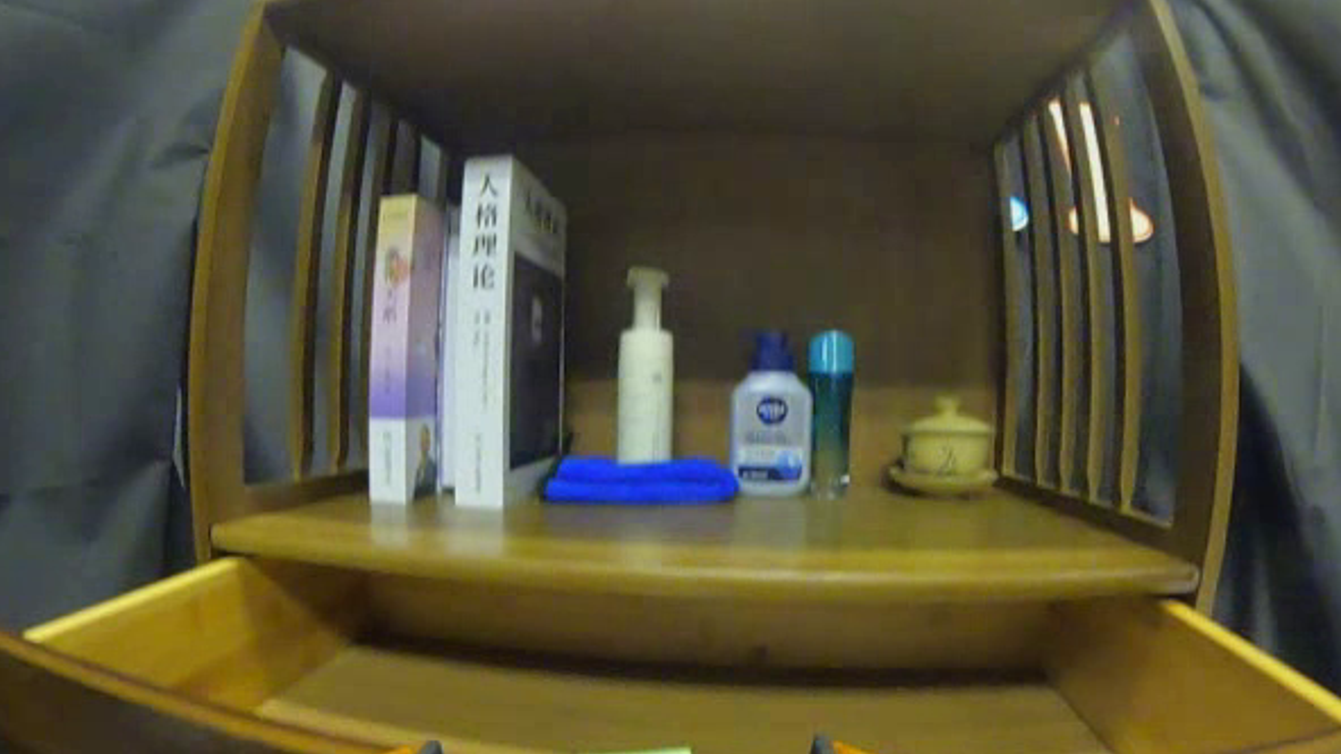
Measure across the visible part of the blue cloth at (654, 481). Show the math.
Actual size ≈ 13.1 cm
Endpoints: (549, 478), (737, 485)
Apparent size = √((737 - 549)² + (485 - 478)²) = 188 px
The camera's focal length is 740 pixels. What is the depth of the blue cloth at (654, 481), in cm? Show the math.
Distance = focal length × actual size / apparent size = 740 × 13.1 / 188 = 51.6 cm
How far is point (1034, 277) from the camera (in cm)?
52.3
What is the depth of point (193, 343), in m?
0.360
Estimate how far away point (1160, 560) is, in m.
0.308
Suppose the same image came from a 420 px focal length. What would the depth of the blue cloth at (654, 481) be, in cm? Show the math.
Distance = focal length × actual size / apparent size = 420 × 13.1 / 188 = 29.3 cm
